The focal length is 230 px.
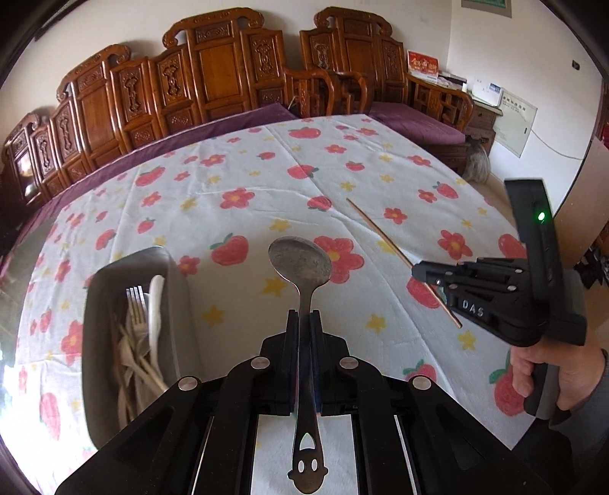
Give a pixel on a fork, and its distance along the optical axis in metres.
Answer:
(137, 308), 0.200 metres

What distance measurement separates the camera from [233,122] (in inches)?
35.23

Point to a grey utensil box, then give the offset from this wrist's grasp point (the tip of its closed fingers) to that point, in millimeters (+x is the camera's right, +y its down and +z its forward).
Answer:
[179, 304], offset (-116, 8, 64)

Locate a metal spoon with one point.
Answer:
(303, 304)

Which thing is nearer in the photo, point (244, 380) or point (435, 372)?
point (244, 380)

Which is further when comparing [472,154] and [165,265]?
[472,154]

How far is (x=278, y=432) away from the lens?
0.157 meters

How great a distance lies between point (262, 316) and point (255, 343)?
0.029 m

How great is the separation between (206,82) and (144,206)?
0.936 meters

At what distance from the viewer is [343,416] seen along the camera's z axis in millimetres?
165

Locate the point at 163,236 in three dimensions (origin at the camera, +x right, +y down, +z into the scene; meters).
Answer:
(-0.208, -0.033, 0.301)

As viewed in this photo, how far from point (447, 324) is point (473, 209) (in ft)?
0.818

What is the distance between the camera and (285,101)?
1.043 meters

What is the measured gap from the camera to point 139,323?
196 mm

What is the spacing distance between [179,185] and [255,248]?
0.801 ft

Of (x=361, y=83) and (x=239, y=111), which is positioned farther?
(x=239, y=111)

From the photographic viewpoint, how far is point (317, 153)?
43.5 cm

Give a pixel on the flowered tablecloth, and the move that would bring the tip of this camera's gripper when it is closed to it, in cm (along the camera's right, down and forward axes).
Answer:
(236,182), offset (-11.6, -16.5, 24.5)

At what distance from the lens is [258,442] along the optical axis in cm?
15.0

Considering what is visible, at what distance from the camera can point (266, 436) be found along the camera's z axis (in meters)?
0.154

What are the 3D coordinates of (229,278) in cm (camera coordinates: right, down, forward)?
(-8.5, 2.2, 25.5)
